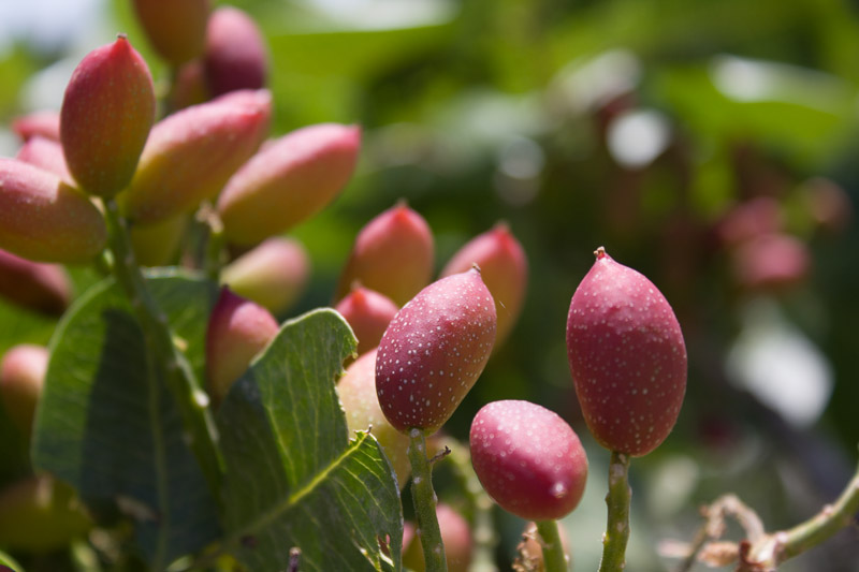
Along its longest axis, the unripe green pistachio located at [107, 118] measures 2.0cm.
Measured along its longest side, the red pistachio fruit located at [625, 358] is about 2.3cm.
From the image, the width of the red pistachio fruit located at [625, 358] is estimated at 1.2cm.
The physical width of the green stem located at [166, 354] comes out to 0.3cm.
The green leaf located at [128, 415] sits 21.2cm from the camera.
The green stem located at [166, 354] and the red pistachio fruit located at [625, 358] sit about 6.1cm from each other.
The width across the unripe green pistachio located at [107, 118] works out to 1.1cm.
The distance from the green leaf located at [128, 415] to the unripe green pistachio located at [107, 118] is 4.5cm.
